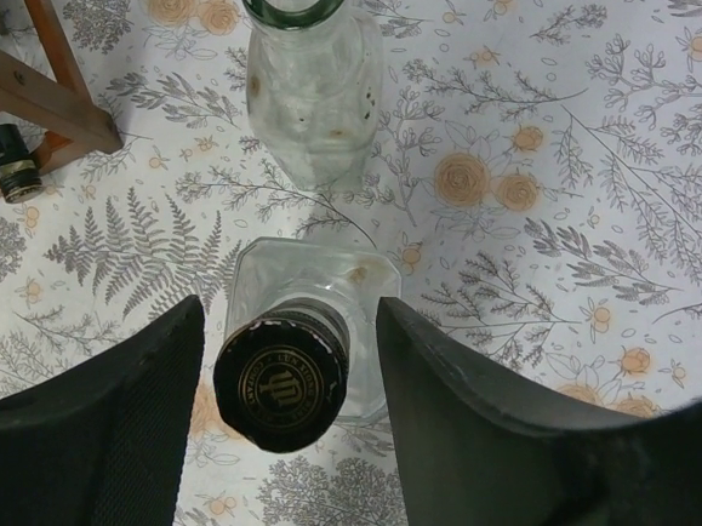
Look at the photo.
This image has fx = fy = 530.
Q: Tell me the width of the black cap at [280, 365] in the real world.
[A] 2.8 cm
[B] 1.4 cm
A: [A] 2.8 cm
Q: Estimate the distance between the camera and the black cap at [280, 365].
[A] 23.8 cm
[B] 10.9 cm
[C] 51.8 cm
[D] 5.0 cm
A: [B] 10.9 cm
